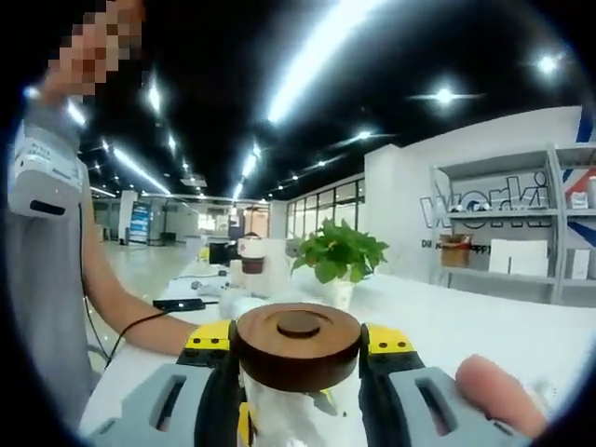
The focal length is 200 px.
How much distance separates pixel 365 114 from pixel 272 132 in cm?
163.9

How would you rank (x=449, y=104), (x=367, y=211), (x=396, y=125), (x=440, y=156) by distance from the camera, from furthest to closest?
1. (x=367, y=211)
2. (x=396, y=125)
3. (x=440, y=156)
4. (x=449, y=104)

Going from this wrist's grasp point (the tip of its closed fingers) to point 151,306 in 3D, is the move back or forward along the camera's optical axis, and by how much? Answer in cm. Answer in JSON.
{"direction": "forward", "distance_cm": 14.5}

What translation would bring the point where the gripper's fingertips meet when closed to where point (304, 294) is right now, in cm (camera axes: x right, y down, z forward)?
(-1.4, 19.5, 59.6)

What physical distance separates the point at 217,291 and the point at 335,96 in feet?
8.75

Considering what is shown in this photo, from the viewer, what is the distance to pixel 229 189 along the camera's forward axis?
5720mm

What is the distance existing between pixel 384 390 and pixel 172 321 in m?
0.36

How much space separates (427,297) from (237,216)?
5.76 m

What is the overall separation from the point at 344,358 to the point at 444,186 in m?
2.82

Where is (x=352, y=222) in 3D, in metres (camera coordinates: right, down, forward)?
(1.170, -0.169, 4.867)

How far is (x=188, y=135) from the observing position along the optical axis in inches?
118.75

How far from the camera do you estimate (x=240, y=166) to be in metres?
4.61

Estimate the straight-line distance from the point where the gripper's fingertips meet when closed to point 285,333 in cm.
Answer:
4.3

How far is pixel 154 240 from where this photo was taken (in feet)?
15.72

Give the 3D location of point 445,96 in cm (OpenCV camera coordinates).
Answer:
(178.6, -169.5, 160.9)

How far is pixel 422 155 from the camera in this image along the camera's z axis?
99.77 inches

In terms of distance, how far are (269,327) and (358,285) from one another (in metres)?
0.89

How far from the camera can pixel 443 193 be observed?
2.15 metres

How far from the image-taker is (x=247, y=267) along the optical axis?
0.59 m

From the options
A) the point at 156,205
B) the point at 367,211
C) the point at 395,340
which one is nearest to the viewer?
the point at 395,340

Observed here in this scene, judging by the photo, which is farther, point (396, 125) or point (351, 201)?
point (351, 201)

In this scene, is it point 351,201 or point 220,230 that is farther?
point 220,230

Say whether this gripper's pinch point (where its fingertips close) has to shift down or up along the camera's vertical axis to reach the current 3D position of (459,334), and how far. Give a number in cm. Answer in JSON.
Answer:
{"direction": "down", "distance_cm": 21.0}

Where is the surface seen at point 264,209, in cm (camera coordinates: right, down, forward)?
(-131.6, -59.4, 611.6)

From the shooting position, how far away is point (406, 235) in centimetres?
281.6

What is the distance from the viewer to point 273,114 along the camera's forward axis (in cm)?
243.6
